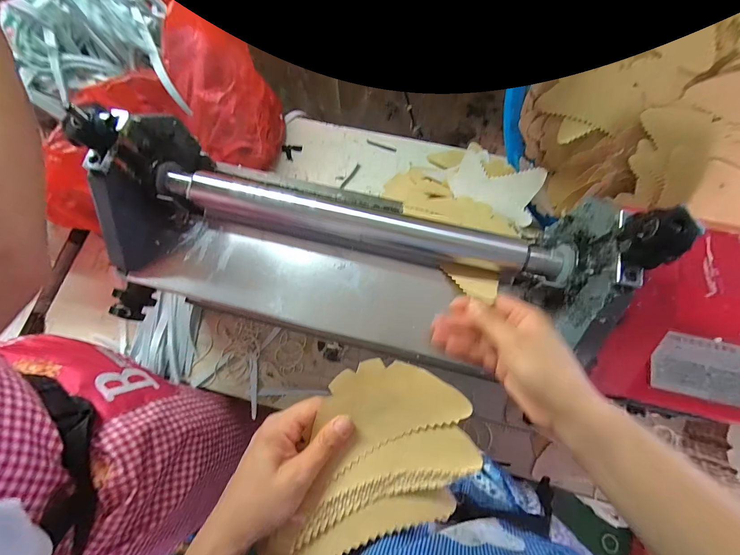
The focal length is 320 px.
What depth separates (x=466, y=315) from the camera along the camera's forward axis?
32.1 centimetres

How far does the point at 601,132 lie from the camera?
46.3 cm

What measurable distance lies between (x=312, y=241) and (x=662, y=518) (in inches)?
14.62

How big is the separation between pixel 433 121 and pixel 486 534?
0.842 m

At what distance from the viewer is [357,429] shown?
0.282 meters

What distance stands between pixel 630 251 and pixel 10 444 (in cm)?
52.9

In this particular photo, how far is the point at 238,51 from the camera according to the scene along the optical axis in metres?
0.507

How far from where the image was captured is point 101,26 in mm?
410

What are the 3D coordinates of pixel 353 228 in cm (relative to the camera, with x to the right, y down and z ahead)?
(-1.8, -5.4, 35.5)

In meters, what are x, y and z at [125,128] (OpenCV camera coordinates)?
(-0.251, -0.153, 0.333)

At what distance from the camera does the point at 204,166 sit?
1.500 ft

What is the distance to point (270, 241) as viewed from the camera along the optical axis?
39.4cm

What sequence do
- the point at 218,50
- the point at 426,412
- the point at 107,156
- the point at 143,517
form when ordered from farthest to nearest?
the point at 218,50 → the point at 143,517 → the point at 107,156 → the point at 426,412

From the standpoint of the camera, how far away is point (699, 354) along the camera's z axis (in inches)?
13.58

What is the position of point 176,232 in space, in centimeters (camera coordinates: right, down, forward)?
(-23.9, -5.6, 40.1)

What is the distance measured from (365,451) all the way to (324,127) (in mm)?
592

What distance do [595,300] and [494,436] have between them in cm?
30.8

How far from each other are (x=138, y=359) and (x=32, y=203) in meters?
0.413

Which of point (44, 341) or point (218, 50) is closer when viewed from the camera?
point (44, 341)

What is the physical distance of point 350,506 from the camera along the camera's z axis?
0.268 m

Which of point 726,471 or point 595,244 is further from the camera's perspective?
point 726,471

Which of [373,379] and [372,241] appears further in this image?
[372,241]

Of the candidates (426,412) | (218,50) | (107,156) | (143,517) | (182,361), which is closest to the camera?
(426,412)
